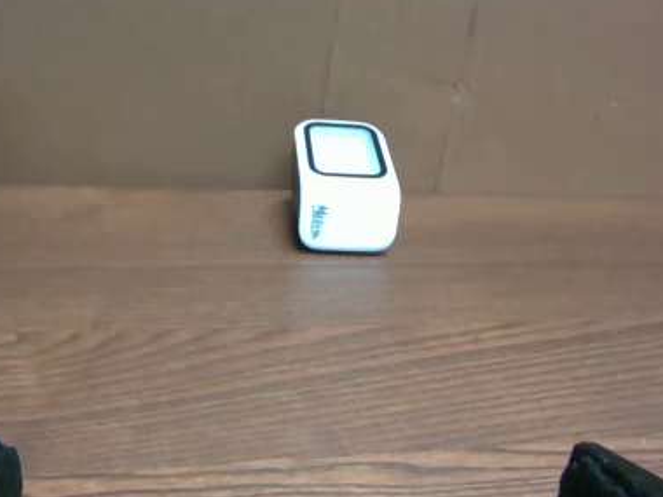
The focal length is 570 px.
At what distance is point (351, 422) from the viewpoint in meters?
0.336

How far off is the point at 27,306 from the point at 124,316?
0.072m

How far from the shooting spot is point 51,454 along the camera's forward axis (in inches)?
11.12

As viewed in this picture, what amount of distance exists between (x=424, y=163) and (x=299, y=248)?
0.731 feet

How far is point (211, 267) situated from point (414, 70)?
0.309 meters

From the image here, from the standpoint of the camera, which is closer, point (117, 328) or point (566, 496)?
point (566, 496)

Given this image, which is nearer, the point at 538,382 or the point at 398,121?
the point at 538,382

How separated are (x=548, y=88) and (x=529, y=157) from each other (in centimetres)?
8.1

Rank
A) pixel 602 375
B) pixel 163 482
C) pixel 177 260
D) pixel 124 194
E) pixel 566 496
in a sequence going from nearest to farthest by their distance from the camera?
1. pixel 566 496
2. pixel 163 482
3. pixel 602 375
4. pixel 177 260
5. pixel 124 194

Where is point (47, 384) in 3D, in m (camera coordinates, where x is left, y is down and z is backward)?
(0.172, 0.082, -0.326)

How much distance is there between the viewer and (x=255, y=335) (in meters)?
0.396

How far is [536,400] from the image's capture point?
1.237 ft

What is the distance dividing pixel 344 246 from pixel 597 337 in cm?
21.5

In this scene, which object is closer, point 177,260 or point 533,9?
point 177,260

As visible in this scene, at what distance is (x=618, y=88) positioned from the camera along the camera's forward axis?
2.227 feet

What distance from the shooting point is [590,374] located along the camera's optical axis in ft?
1.344

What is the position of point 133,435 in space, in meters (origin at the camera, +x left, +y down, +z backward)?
(0.110, 0.104, -0.303)

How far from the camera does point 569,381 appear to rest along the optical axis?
0.398 meters

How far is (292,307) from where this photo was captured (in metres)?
0.433

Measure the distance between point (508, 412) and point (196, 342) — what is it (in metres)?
0.208

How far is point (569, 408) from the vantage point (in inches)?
14.74

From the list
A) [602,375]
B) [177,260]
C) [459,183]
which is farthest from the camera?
[459,183]

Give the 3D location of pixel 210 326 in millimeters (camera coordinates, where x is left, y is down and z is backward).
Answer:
(87, 56, -399)
